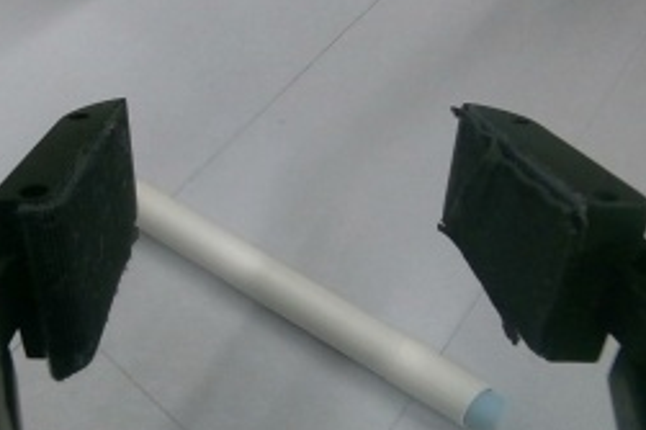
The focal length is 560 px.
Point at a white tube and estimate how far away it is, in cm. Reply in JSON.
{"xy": [317, 310], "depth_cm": 14.9}
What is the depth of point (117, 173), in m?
0.10
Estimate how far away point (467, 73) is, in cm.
20.3
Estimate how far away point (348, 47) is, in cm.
21.1
